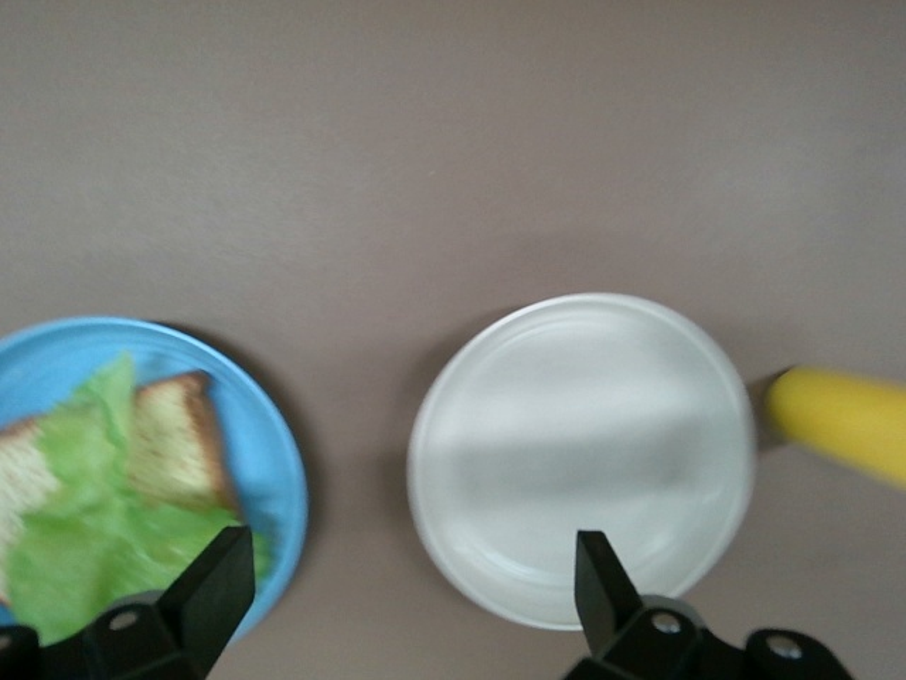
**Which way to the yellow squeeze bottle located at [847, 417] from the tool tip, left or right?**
right

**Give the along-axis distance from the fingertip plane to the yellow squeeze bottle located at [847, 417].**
approx. 114 millimeters

